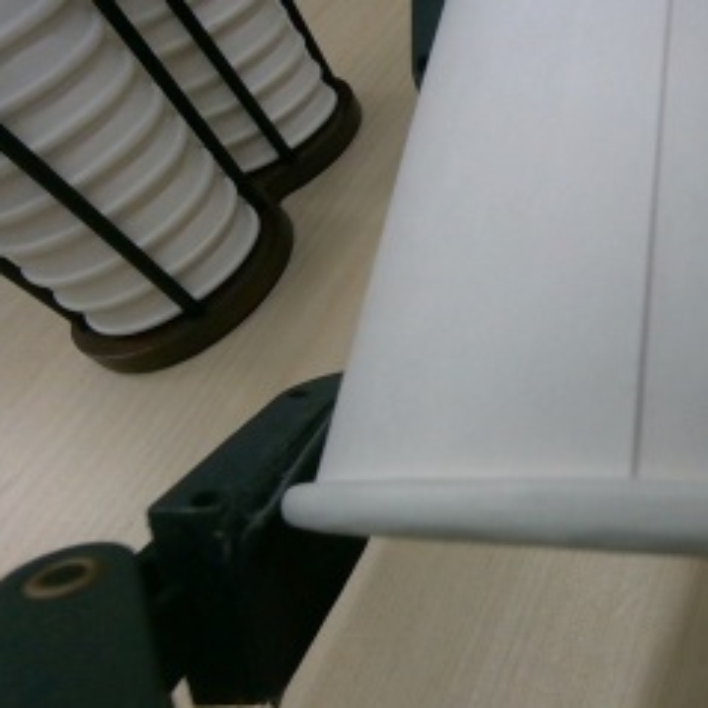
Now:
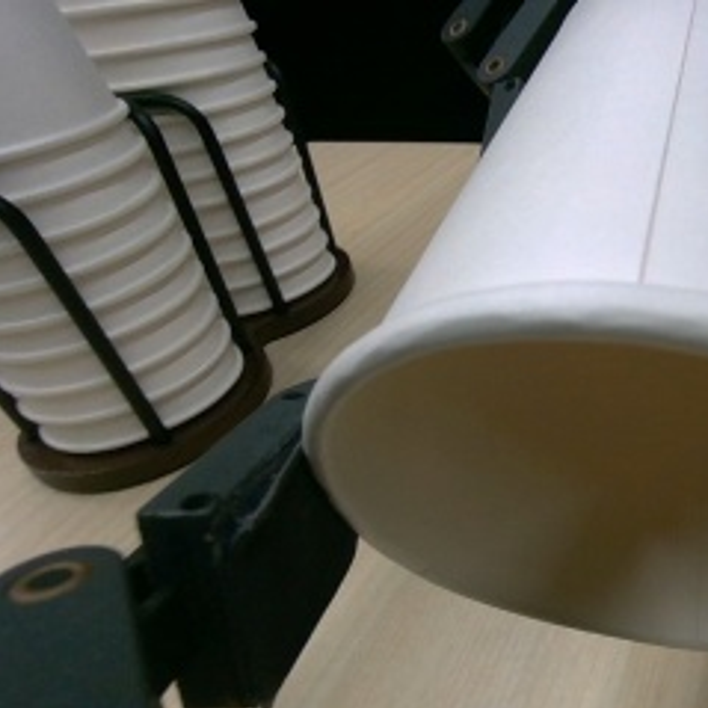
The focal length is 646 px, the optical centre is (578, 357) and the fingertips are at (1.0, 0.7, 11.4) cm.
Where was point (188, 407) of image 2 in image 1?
[213, 275]
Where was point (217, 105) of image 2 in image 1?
out of view
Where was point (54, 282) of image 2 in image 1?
[23, 163]
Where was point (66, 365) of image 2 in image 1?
[77, 249]
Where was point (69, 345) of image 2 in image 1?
[69, 228]
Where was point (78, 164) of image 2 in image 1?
out of view
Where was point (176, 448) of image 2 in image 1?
[212, 319]
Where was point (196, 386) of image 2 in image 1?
[216, 251]
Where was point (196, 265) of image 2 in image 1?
[178, 121]
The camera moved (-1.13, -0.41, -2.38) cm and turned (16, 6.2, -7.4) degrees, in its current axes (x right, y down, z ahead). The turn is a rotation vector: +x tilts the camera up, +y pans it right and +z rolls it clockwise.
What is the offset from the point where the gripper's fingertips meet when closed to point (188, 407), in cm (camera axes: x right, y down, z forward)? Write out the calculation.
Match in image 1: (213, 275)
Lens distortion: small
With the camera's turn undone = (213, 275) rotated by (-16, -6.2, 7.4) degrees = (120, 402)
Parallax in x = 120 - 188 = -68 px
Pixels from centre = 120 - 578 = -458 px
Depth = (focal length · move right - pixels from centre · move ahead) / parallax = (646 · (-1.13) - (-458) · (-2.38)) / (-68) = (-729.98 - 1090.04) / (-68) = -1820.02 / (-68) = 26.8 cm
Right of the camera ≈ -16.4 cm
Down from the camera ≈ 2.1 cm
From the fingertips = (right, down, depth) - fingertips = (-16.4, 2.1, 26.8) - (1.0, 0.7, 11.4) = (-17.4, 1.4, 15.4) cm
Is that point where the fingertips would close? no
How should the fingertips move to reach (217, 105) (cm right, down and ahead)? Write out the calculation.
Match in image 1: out of view, so can't triangulate
Estimated depth ≈ 28.4 cm
Right of the camera ≈ -16.0 cm
Down from the camera ≈ -11.2 cm
From the fingertips = (right, down, depth) - fingertips = (-16.0, -11.2, 28.4) - (1.0, 0.7, 11.4) = (-17.0, -11.9, 17.0) cm
Is that point where the fingertips would close? no
